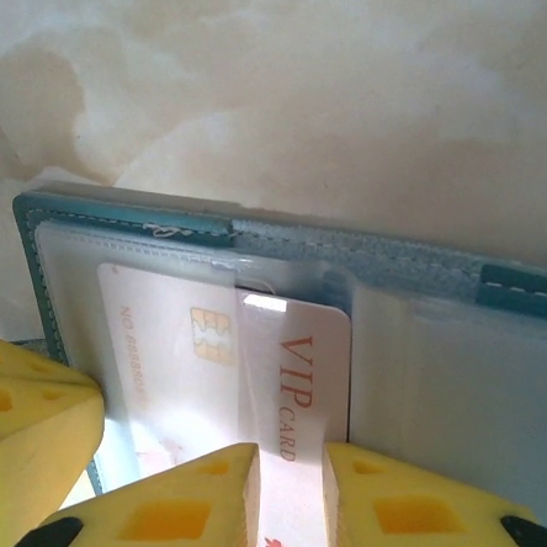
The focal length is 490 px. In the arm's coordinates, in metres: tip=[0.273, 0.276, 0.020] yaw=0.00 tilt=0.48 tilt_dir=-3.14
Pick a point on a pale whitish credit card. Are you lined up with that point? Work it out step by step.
Pale whitish credit card: at (222, 364)
Spot straight below the gripper: (305, 446)
Gap right in the image ≈ -0.019 m
Gap up in the image ≈ 0.014 m
Image right, in the arm's axes = (cos(yaw), sin(yaw)) = (cos(0.00), sin(0.00)) = (1.000, 0.000)
Image up, in the arm's axes = (-sin(yaw), cos(yaw)) = (0.000, 1.000)
Move = gap right × image right + gap up × image up = -0.019 × (1.000, 0.000) + 0.014 × (0.000, 1.000) = (-0.019, 0.014) m
New position = tip + move = (0.273, 0.276) + (-0.019, 0.014) = (0.254, 0.290) m
Length of the move = √((-0.019)² + 0.014²) = 0.024 m
Lined up (within 0.02 m)? 0.024 ≥ 0.02, so no
